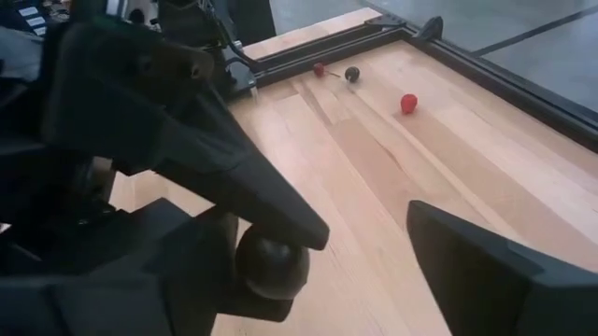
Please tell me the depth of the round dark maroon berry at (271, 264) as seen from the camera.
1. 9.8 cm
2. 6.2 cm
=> 1
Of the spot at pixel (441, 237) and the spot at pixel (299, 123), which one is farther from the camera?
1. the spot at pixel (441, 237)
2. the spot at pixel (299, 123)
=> 2
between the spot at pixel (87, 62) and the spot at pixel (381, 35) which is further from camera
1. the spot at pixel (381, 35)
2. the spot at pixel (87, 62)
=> 1
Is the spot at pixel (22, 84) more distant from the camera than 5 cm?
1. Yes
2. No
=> 1
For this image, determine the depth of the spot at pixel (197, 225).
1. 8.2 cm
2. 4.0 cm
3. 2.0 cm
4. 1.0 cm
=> 1
